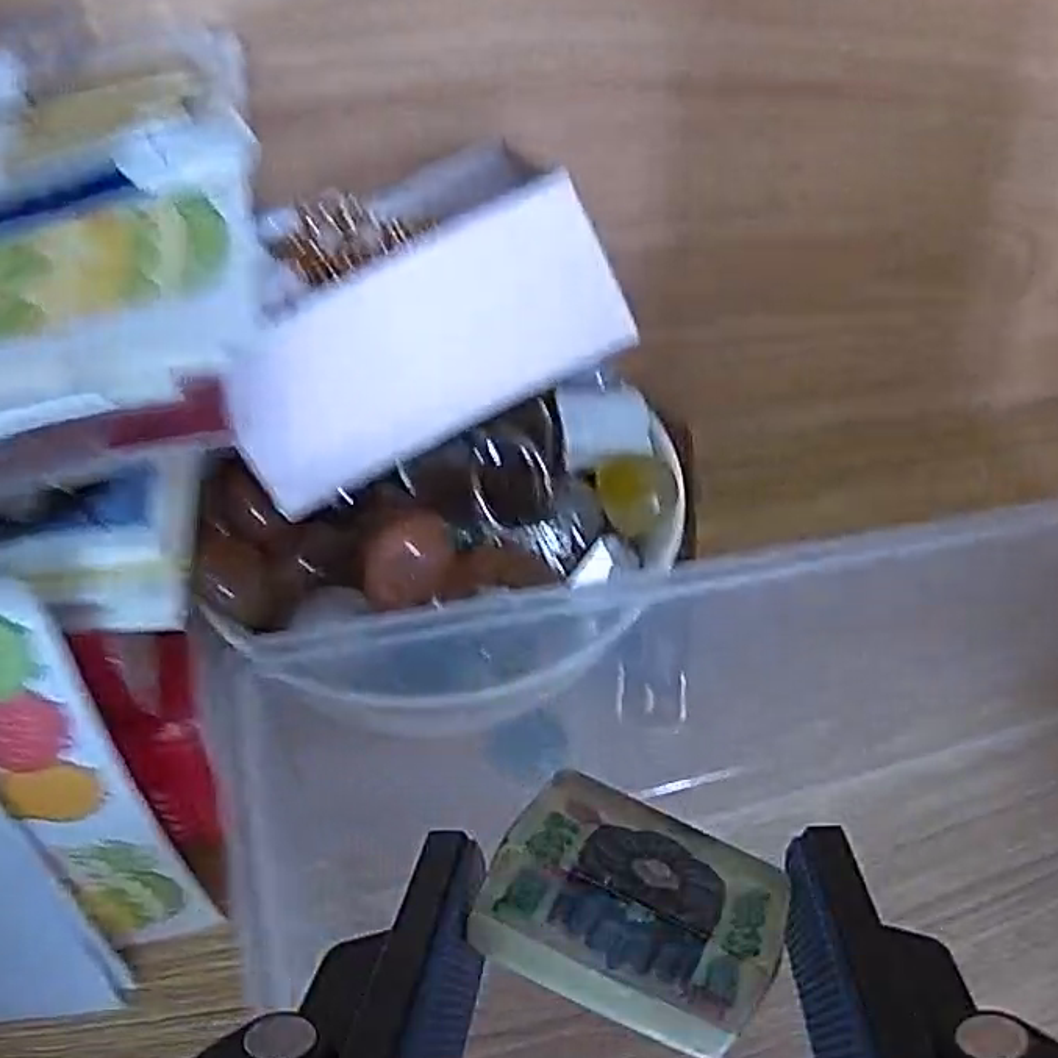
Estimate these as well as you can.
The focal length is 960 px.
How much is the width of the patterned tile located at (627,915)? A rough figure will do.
4 cm

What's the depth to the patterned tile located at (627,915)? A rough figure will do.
11 cm

